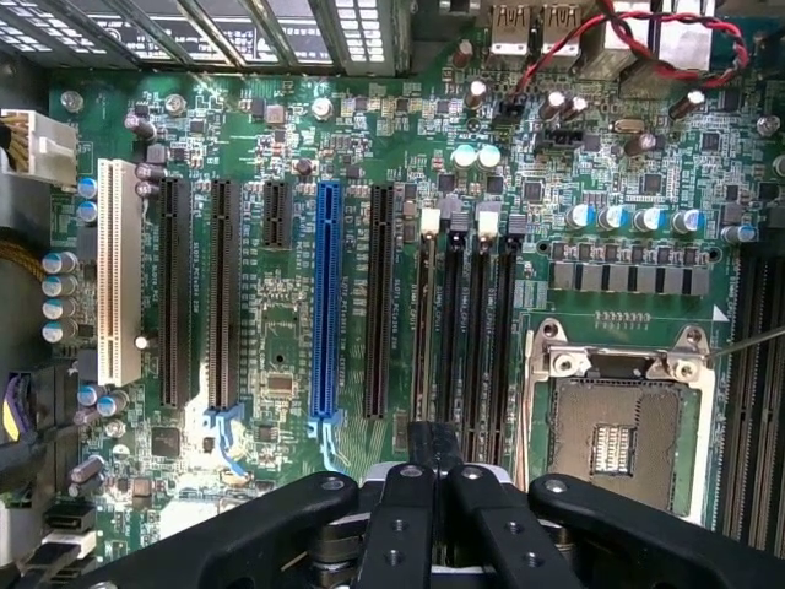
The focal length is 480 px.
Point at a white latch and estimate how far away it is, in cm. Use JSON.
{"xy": [429, 223], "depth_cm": 16.8}
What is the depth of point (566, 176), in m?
0.185
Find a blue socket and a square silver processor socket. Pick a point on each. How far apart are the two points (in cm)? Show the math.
Blue socket: at (326, 295), depth: about 18.6 cm
Square silver processor socket: at (613, 430), depth: about 19.0 cm
Difference across the image: about 12.5 cm
Depth difference = 19.0 - 18.6 = 0.4 cm
Total distance = sqrt(difference across the image^2 + depth difference^2) = sqrt(12.5^2 + 0.4^2) = 12.5 cm
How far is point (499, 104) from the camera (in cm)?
16.9
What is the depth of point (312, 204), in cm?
18.9
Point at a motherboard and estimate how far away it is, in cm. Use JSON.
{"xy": [277, 355], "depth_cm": 19.3}
